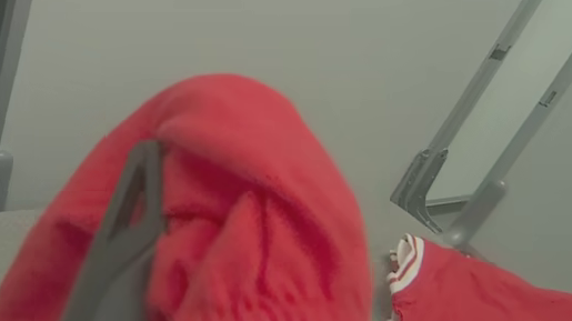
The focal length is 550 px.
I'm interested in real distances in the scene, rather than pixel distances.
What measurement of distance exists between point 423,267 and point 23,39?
477 millimetres

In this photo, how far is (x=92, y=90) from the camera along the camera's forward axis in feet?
2.25

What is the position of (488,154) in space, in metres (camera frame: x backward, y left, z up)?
(-1.270, -0.420, 0.018)

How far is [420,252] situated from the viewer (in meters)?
0.55

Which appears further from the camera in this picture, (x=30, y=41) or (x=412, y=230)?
(x=412, y=230)

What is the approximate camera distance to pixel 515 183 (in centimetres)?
123.5

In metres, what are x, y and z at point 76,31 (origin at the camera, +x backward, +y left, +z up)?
(-0.616, 0.249, 0.152)

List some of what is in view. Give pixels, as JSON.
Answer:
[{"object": "garment", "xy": [244, 271]}]

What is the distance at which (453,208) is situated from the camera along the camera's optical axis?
1.35 meters

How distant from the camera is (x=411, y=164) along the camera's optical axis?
4.298ft

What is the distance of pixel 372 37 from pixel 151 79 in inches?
15.88

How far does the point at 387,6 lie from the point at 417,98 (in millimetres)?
280

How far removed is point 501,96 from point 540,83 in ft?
0.25

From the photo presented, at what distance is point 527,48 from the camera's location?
3.893 ft

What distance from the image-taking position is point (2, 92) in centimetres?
60.6

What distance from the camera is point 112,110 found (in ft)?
2.38
